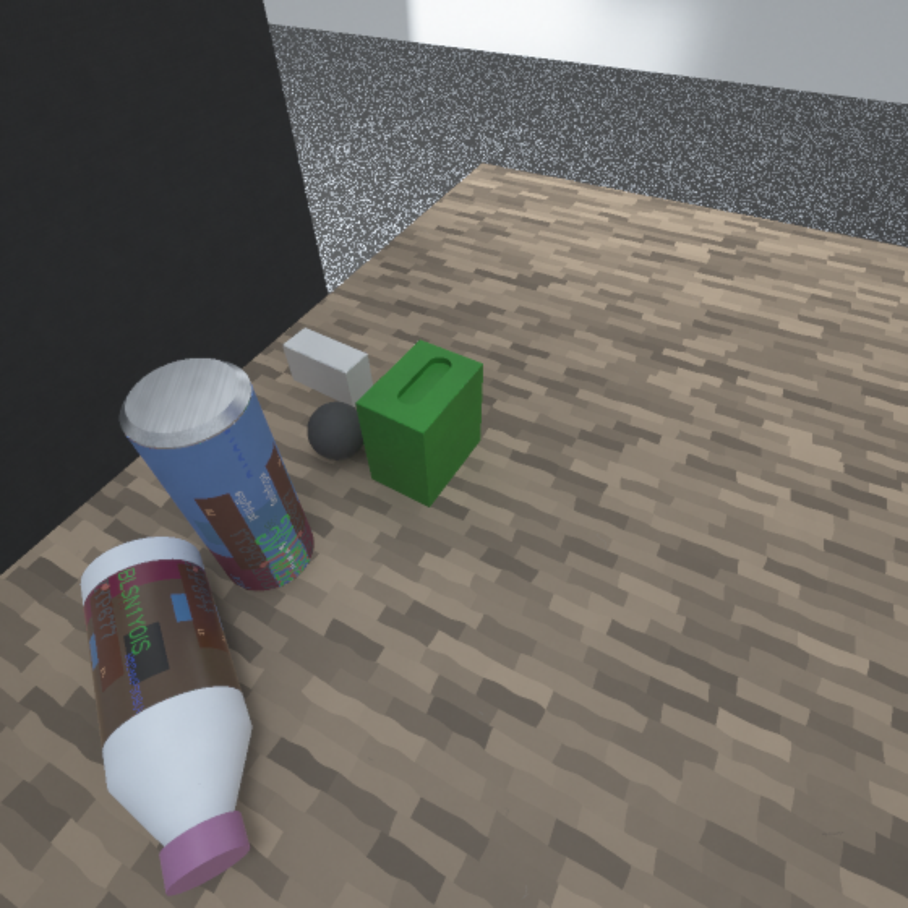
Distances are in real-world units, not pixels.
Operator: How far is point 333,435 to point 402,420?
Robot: 6.9 cm
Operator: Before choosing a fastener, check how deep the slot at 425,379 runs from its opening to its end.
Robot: 0.5 cm
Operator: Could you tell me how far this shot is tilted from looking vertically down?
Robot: 40°
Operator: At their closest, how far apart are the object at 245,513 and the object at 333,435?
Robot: 4.2 cm
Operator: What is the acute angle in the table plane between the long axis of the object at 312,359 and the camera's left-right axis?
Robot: 32°
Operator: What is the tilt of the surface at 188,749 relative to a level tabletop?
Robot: 35°
